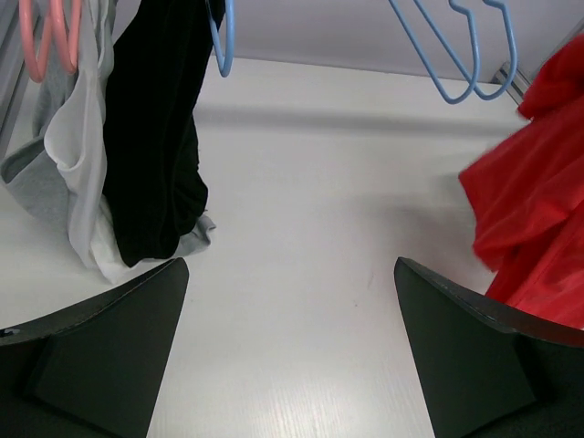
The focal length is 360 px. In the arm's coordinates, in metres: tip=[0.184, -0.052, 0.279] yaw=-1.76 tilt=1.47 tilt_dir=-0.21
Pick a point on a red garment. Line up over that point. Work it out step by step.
Red garment: pixel (524, 187)
Where the gripper would land: (237, 382)
Error right in the picture ~ 0.256 m
Error up in the picture ~ 0.158 m
Picture right, in the arm's axes = (cos(yaw), sin(yaw)) = (cos(-1.76), sin(-1.76)) = (-0.188, -0.982)
Picture up, in the arm's axes = (-sin(yaw), cos(yaw)) = (0.982, -0.188)
Move = error right * picture right + error up * picture up = 0.256 * (-0.188, -0.982) + 0.158 * (0.982, -0.188) = (0.107, -0.281) m
New position = tip + move = (0.184, -0.052) + (0.107, -0.281) = (0.291, -0.333) m
Length of the move = sqrt(0.107**2 + (-0.281)**2) = 0.301 m
Lined up to begin with (within 0.02 m)? 0.301 >= 0.02, so no
